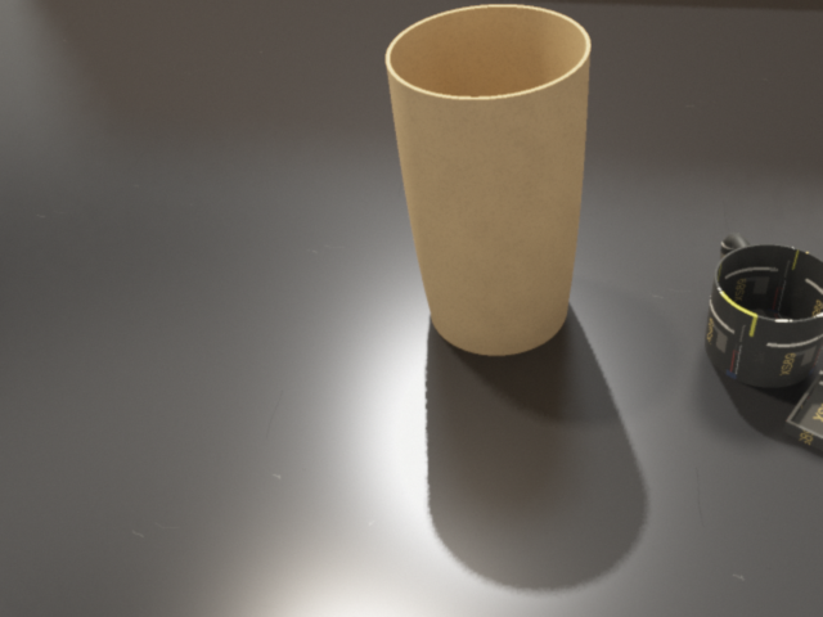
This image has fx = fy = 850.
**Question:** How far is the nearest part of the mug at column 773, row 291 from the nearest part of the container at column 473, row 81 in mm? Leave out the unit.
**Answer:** 86

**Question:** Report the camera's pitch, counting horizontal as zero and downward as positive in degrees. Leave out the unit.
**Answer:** 42

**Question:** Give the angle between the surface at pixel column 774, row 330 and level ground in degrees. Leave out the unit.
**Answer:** 90

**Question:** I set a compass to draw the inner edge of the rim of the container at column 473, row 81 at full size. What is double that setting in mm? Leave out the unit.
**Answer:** 109

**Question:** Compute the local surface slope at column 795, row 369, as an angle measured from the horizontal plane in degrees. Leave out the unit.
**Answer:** 88

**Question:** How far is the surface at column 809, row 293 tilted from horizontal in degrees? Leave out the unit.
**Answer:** 89

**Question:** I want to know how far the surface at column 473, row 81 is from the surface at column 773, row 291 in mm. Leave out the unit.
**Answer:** 240

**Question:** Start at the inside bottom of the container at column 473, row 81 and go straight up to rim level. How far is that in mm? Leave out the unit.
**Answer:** 191

